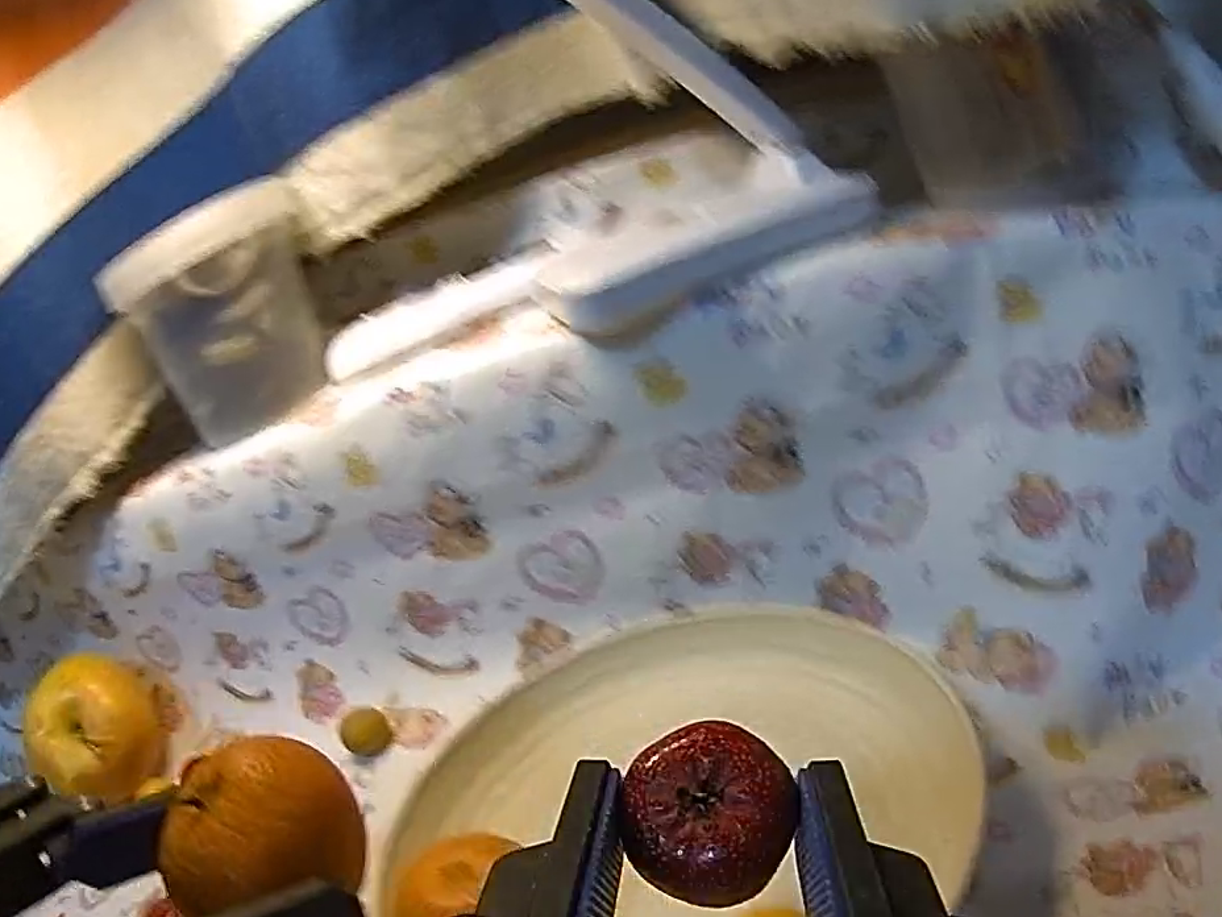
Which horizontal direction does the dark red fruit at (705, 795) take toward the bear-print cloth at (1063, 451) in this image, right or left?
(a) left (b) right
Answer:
(b)
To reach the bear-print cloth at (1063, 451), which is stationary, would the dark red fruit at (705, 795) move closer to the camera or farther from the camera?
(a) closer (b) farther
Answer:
(b)
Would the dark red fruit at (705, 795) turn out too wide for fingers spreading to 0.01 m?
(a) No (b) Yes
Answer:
(b)
